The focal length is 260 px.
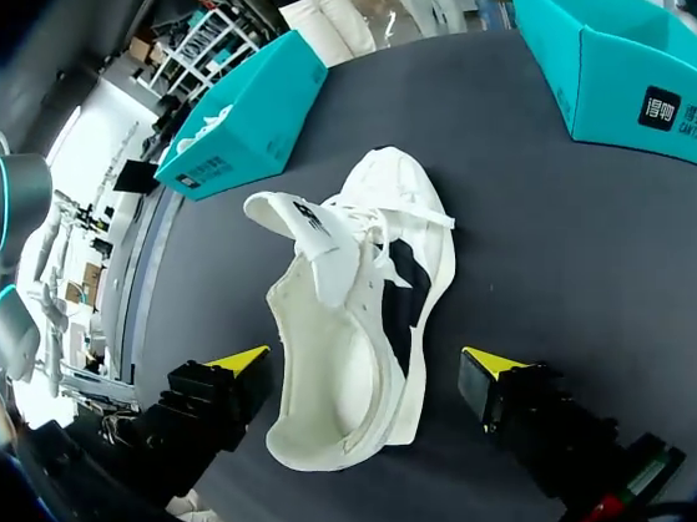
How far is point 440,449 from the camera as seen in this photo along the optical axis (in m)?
0.17

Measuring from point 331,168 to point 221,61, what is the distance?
12.202 feet

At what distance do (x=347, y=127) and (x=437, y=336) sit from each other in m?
0.32

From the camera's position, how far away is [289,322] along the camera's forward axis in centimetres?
17.2

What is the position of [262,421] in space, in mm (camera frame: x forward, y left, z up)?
(276, 113, -204)

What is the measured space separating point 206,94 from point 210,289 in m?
0.57

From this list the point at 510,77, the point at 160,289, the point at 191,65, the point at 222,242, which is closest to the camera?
the point at 510,77

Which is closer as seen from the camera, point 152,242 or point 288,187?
point 288,187

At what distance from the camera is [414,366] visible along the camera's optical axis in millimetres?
188

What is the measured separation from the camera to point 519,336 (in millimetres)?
174

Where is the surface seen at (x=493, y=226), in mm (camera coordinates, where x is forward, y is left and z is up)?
(215, -133, 32)

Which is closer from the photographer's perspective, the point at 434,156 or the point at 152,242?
the point at 434,156

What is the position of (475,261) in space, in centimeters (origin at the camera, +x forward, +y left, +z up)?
(21.5, -11.3, 0.0)

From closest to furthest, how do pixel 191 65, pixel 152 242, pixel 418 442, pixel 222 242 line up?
1. pixel 418 442
2. pixel 222 242
3. pixel 152 242
4. pixel 191 65

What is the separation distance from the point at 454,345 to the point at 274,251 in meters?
0.26

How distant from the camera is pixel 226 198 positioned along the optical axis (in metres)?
0.49

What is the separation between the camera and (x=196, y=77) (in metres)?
2.85

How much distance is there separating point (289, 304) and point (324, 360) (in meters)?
0.05

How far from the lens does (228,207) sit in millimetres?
474

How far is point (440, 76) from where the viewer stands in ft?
1.01

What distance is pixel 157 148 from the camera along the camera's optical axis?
2.55 metres

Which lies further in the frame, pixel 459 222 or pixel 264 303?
pixel 264 303

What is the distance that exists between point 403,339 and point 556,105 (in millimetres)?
329
